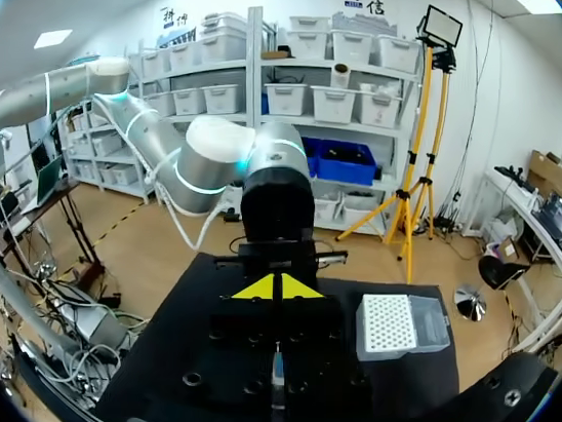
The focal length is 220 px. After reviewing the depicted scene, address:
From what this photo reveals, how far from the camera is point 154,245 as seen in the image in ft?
5.385

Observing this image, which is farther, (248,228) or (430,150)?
(430,150)

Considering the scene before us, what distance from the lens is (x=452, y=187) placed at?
1751 millimetres

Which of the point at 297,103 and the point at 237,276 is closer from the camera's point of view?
the point at 237,276

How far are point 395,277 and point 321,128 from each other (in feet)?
4.770

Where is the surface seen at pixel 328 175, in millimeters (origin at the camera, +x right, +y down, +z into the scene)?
(336, -251, 1486)

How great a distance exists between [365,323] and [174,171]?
1.414ft

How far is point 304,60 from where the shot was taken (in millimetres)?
1158

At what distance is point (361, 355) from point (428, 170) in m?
1.599

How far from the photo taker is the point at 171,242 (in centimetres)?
169.4

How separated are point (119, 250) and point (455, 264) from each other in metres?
3.064

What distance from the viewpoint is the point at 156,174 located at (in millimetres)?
344

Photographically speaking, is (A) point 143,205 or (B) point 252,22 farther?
(A) point 143,205

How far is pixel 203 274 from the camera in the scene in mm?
514

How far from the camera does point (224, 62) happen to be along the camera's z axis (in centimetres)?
127.4

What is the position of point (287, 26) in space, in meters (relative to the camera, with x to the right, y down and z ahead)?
(0.064, -1.633, 1.406)

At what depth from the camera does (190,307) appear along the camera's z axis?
0.427 meters
